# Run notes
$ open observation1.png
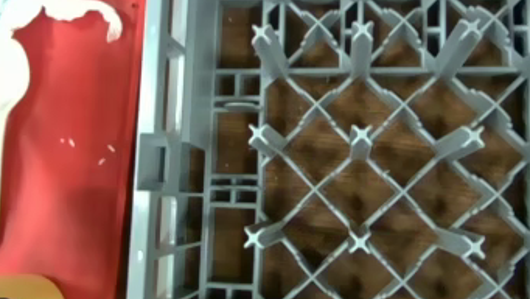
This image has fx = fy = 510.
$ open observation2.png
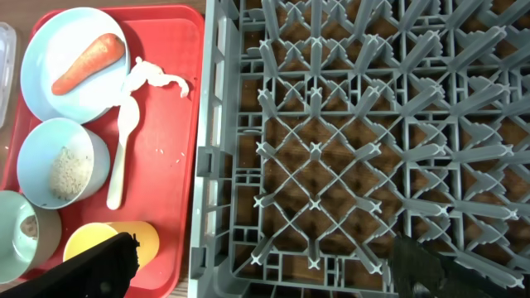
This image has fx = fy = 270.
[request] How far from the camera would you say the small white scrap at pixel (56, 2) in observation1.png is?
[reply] The camera's distance to the small white scrap at pixel (56, 2) in observation1.png comes out to 37.3 centimetres.
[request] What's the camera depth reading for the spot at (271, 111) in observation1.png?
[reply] The estimated depth of the spot at (271, 111) in observation1.png from the camera is 34.2 centimetres.
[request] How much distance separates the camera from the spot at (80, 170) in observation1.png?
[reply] The camera is separated from the spot at (80, 170) in observation1.png by 36.6 centimetres.
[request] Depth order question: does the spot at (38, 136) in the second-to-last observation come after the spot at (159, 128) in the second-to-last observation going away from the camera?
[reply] Yes
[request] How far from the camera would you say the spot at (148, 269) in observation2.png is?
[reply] From where the picture was taken, the spot at (148, 269) in observation2.png is about 35.5 centimetres away.
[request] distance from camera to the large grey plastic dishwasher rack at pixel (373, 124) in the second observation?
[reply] The distance between the lens and the large grey plastic dishwasher rack at pixel (373, 124) in the second observation is 31.2 centimetres.
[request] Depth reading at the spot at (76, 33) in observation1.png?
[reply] The depth of the spot at (76, 33) in observation1.png is 37.8 centimetres.
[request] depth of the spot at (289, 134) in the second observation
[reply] The camera is separated from the spot at (289, 134) in the second observation by 33.3 centimetres.
